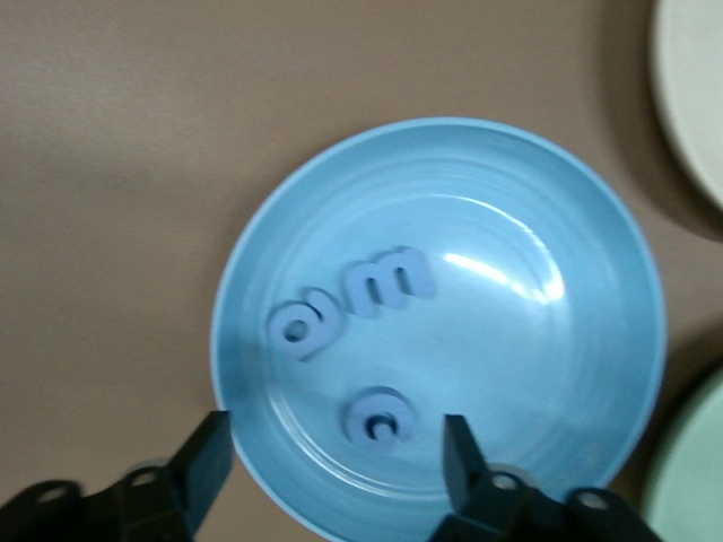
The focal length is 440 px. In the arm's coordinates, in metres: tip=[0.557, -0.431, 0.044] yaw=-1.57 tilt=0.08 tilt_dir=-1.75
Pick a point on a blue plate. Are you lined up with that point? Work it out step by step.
Blue plate: pixel (445, 265)
Where the gripper would land: (336, 399)
Gap right in the image ≈ 0.052 m
Gap up in the image ≈ 0.061 m
Image right, in the arm's axes = (cos(yaw), sin(yaw)) = (cos(-1.57), sin(-1.57)) = (0.001, -1.000)
Image up, in the arm's axes = (-sin(yaw), cos(yaw)) = (1.000, 0.001)
Move = gap right × image right + gap up × image up = 0.052 × (0.001, -1.000) + 0.061 × (1.000, 0.001) = (0.061, -0.052) m
New position = tip + move = (0.557, -0.431) + (0.061, -0.052) = (0.618, -0.483) m
Length of the move = √(0.061² + (-0.052)²) = 0.080 m
Lined up (within 0.02 m)? 0.080 ≥ 0.02, so no
